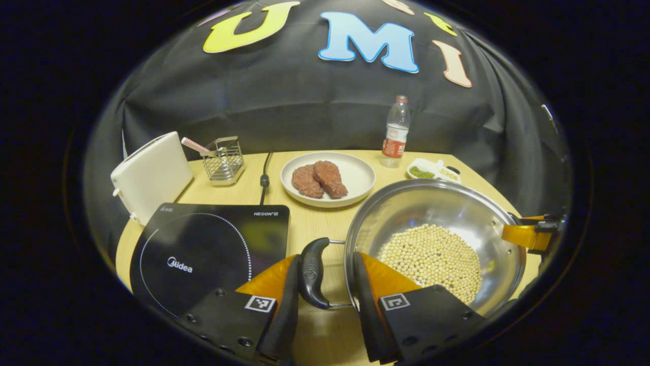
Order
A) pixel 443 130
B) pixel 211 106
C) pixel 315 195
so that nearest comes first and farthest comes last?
pixel 315 195
pixel 211 106
pixel 443 130

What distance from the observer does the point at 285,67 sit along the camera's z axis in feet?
1.12

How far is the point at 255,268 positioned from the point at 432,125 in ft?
2.32

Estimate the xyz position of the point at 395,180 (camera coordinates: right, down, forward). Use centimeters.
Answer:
(17.4, -1.4, 37.6)

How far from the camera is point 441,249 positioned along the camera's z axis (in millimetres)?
183

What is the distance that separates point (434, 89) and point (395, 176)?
43.9cm

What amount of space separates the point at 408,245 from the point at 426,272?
5.7 cm

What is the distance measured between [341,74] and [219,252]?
54.3 centimetres

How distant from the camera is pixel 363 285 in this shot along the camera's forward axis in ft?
0.29

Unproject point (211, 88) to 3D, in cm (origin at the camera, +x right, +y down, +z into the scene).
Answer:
(-35.3, -34.3, 31.8)

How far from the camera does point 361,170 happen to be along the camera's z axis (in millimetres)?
389

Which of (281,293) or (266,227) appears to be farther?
(266,227)

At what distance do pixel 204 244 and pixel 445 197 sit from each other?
365 millimetres

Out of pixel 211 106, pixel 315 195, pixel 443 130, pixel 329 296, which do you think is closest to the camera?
pixel 329 296

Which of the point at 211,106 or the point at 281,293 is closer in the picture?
the point at 281,293

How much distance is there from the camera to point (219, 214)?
0.640 ft

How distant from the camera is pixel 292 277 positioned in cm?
10.3

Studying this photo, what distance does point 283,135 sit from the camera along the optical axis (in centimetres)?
48.5

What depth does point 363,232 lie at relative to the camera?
0.585ft

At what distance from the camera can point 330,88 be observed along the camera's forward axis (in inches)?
15.87

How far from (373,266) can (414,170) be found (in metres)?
0.37

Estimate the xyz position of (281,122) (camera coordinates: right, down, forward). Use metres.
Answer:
(-0.135, -0.222, 0.455)

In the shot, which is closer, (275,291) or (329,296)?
(275,291)
